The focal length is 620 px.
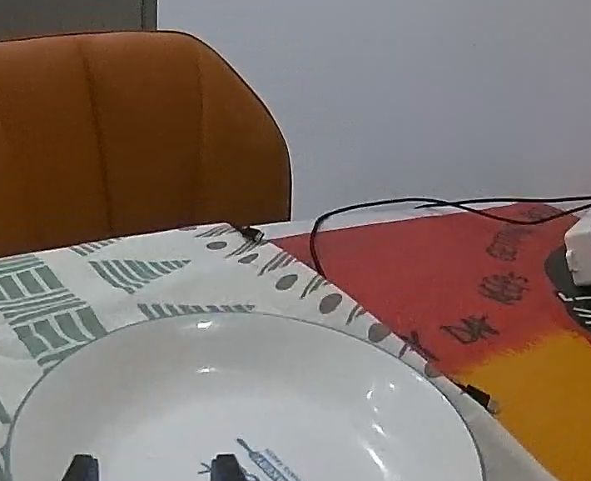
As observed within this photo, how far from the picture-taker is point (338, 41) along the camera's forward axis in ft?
3.778

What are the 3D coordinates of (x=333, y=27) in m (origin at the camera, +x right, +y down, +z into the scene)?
(0.086, -0.409, 1.149)

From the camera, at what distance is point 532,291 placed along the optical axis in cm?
53.8

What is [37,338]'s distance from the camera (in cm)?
35.1

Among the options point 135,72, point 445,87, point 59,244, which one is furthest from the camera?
point 445,87

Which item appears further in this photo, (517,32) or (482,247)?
(517,32)

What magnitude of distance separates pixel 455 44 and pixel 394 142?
227 mm

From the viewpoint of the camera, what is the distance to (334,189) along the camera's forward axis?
124.4cm

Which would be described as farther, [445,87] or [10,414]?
[445,87]

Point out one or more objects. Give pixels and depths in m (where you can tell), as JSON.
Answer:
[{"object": "orange chair", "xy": [110, 142], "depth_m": 0.759}, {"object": "white plate", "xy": [330, 367], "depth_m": 0.330}, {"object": "cable", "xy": [429, 202]}]

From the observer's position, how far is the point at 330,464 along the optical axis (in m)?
0.289

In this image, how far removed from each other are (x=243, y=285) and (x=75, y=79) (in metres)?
0.424

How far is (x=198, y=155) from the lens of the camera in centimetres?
81.8

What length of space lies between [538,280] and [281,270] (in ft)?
0.868

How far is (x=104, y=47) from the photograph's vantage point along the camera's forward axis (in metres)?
0.762

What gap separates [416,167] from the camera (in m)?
1.062

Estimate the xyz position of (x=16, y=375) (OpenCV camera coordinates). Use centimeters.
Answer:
(-15.5, 7.4, 31.6)

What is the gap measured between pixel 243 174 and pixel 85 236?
22.5 centimetres
